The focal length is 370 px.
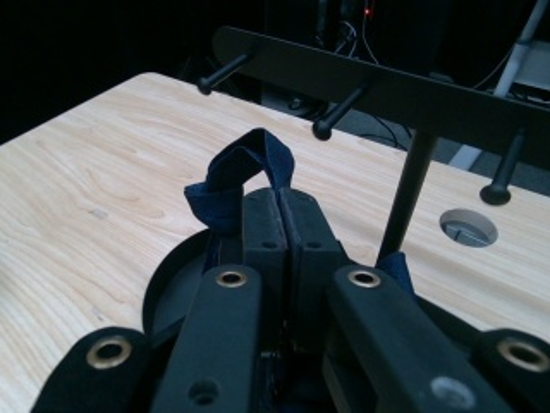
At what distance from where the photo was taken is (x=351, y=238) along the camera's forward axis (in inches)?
14.05

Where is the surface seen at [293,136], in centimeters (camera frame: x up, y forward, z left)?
(8.9, 47.9, -2.2)

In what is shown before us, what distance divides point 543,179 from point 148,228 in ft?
4.574

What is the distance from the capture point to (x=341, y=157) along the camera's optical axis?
1.468 ft

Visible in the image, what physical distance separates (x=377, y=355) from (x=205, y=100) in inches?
21.42

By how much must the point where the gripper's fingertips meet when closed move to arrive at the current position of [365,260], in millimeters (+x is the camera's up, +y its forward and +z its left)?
(-41, 224, -79)

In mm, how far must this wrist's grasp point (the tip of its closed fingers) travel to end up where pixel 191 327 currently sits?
58

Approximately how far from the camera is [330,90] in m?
0.188

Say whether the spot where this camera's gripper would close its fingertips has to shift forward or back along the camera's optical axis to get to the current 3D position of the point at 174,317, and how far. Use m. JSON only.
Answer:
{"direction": "forward", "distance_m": 0.182}

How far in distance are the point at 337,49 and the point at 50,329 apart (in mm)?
1781

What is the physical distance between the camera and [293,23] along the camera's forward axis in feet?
4.617

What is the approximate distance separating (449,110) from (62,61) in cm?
102.6

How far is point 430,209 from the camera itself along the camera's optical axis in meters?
0.383

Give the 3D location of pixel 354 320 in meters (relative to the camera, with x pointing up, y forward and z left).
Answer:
(-0.019, 0.063, -0.013)

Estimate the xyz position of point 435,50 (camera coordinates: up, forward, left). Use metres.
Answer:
(0.558, 1.381, -0.572)

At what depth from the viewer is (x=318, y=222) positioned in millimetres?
92

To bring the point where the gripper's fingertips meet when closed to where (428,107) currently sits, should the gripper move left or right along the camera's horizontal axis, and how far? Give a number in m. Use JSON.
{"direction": "right", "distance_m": 0.066}

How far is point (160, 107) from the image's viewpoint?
54.5 centimetres

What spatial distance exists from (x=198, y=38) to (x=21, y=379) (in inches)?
53.33

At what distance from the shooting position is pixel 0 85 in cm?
78.8

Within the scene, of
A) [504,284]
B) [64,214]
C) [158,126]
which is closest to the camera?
[504,284]

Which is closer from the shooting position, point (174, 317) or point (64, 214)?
point (174, 317)

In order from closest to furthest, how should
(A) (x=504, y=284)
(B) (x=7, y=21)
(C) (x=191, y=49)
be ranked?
(A) (x=504, y=284) → (B) (x=7, y=21) → (C) (x=191, y=49)

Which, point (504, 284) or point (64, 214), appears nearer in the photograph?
point (504, 284)

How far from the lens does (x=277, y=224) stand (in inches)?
3.70

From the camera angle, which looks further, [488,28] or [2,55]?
[488,28]

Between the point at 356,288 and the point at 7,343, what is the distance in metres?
0.325
